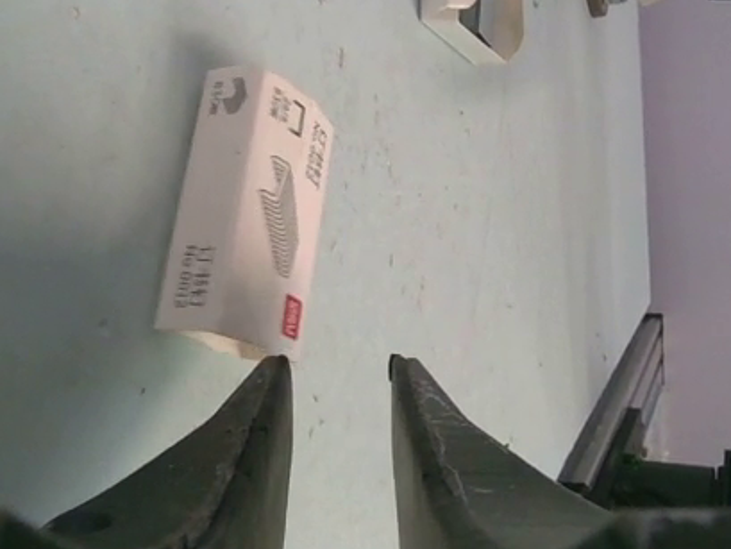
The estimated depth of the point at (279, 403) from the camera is 4.8 inches.
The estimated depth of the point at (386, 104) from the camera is 9.3 inches.
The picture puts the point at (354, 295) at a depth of 8.5 inches.
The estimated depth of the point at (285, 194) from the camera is 6.1 inches.
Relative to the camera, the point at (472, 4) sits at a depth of 10.8 inches.
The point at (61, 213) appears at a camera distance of 5.0 inches.
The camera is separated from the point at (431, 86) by 10.5 inches.
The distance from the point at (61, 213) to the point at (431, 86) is 6.6 inches.
